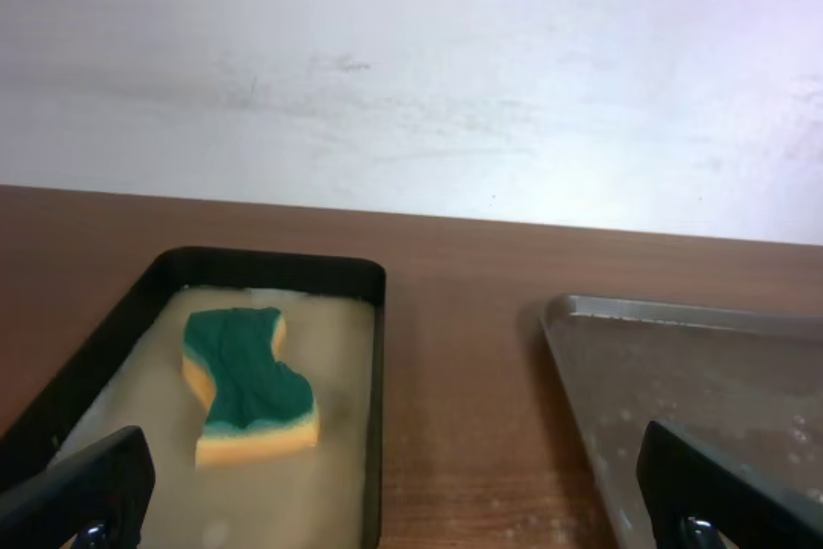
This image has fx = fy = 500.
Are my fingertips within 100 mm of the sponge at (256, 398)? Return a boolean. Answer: False
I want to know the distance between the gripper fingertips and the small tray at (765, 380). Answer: Something like 424 mm.
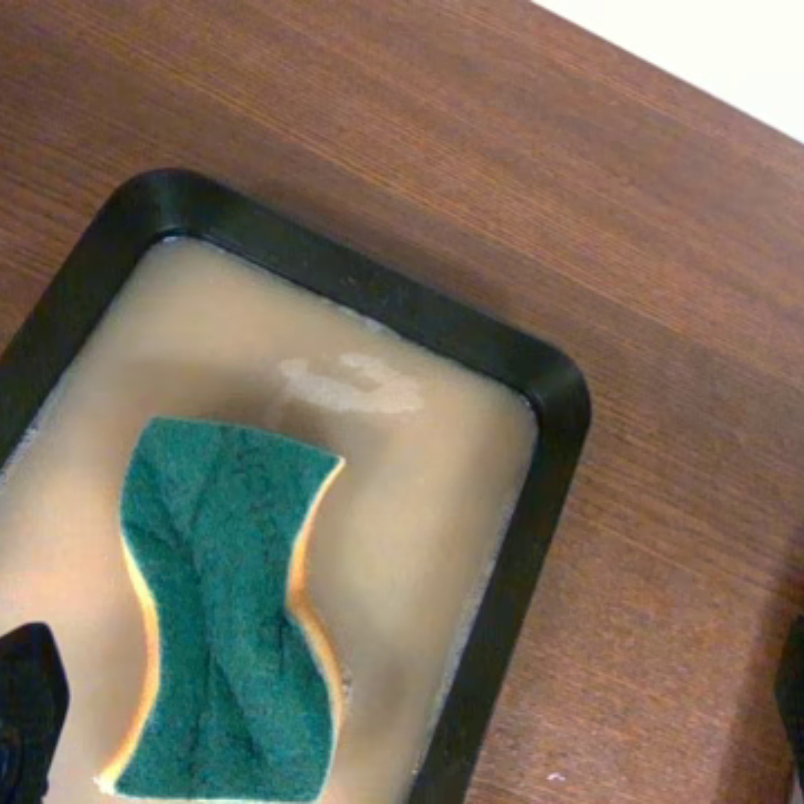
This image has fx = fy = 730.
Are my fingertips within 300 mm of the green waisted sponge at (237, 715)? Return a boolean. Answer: True
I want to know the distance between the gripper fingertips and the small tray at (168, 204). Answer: Something like 233 mm.
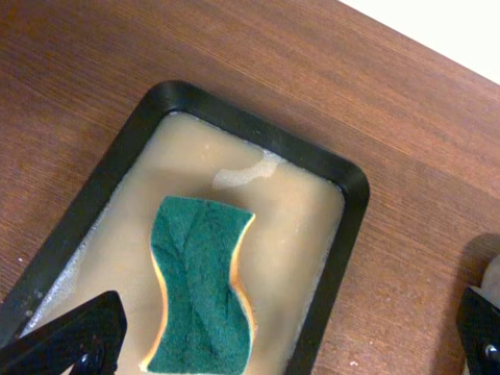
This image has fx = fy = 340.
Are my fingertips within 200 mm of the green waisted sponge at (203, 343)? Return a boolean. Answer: True
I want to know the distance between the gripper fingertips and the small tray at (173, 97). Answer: Something like 234 mm.
